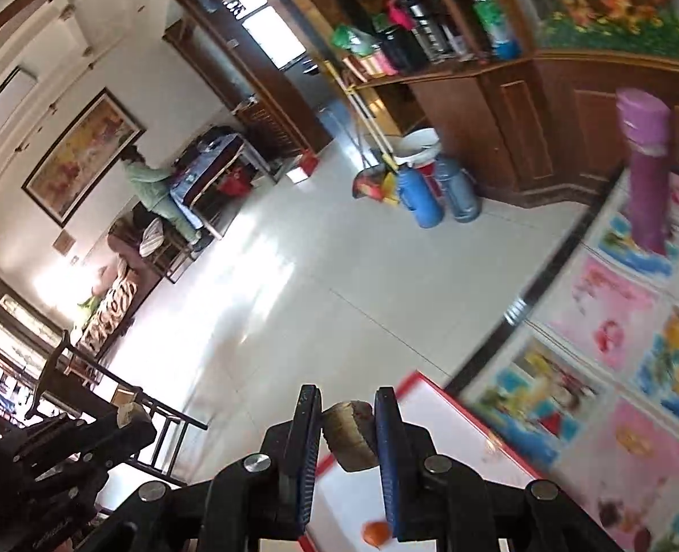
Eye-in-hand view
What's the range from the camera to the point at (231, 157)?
333.4 cm

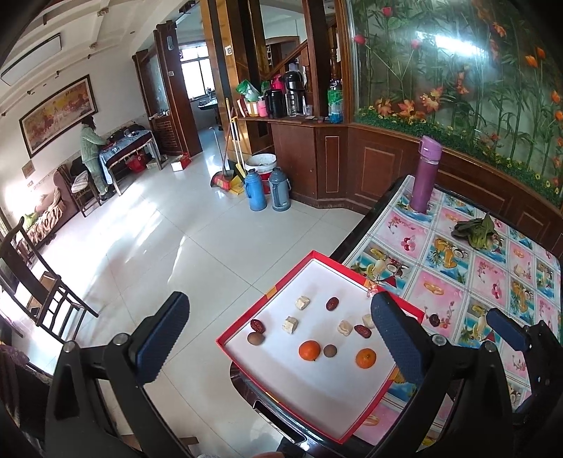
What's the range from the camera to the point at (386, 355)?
28.3 cm

